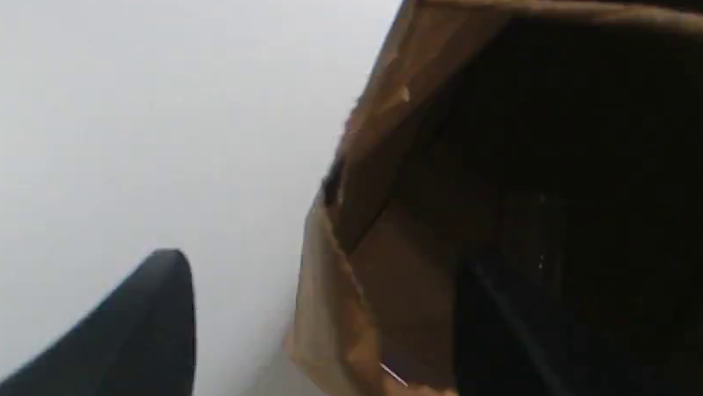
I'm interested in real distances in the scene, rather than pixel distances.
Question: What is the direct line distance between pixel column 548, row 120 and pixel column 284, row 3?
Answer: That's roughly 5.8 in.

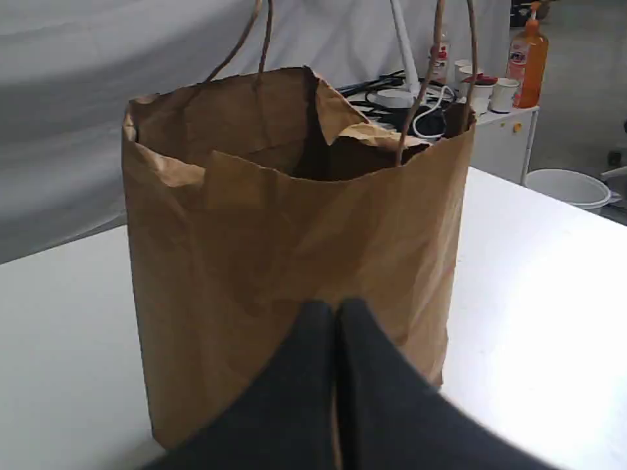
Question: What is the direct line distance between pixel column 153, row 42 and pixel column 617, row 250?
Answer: That's roughly 39.9 in.

